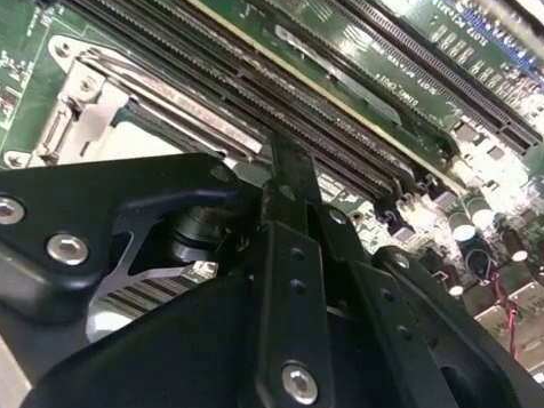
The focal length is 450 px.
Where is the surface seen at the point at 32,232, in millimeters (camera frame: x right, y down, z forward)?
(-37, 4, 69)

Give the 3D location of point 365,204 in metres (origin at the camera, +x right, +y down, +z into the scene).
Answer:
(0.038, 0.000, 0.186)

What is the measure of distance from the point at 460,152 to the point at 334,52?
56 millimetres

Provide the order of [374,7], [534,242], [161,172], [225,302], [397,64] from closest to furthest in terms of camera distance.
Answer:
[225,302]
[161,172]
[374,7]
[397,64]
[534,242]

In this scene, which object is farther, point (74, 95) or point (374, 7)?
point (74, 95)

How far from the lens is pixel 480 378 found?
9.6 centimetres

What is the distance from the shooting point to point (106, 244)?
75 mm

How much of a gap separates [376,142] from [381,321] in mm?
91

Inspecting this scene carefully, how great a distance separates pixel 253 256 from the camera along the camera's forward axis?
0.318 feet

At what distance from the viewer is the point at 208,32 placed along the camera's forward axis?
142 millimetres

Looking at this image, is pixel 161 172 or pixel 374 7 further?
pixel 374 7

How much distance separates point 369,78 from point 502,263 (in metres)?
0.103

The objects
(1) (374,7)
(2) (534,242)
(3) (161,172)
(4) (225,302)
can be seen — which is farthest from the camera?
(2) (534,242)

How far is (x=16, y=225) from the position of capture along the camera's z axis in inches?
2.69

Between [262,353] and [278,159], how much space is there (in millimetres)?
90

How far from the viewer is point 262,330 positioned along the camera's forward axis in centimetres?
7.0

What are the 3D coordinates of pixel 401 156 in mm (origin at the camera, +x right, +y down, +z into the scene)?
(47, -17, 165)

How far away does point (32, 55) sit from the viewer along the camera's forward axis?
0.152 metres

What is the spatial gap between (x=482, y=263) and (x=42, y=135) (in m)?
0.180

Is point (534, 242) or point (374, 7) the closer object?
point (374, 7)

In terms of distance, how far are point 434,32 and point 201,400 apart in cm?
12.9

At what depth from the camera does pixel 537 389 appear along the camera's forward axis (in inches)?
3.66

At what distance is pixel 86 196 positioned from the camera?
8.2 cm
